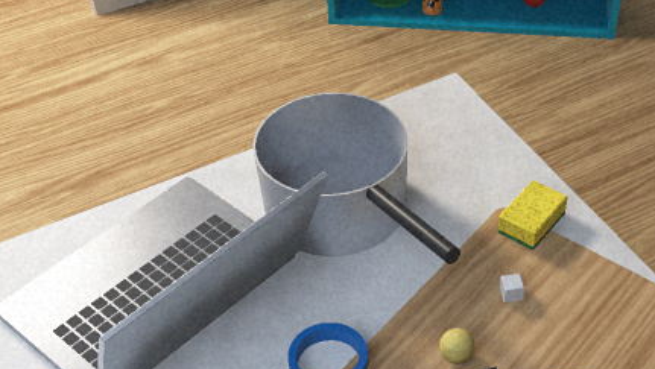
<question>Please report the distance between the lens and the surface at <291, 368>. Measure in centimetres.</question>
<answer>119cm.</answer>
<question>How far does the laptop seen at <143, 269> lie from the point of view of this shot, in centimetres?</question>
<answer>134cm.</answer>
<question>Does the surface at <405, 210> lie farther from the camera than the surface at <544, 50>?</question>
<answer>No.</answer>
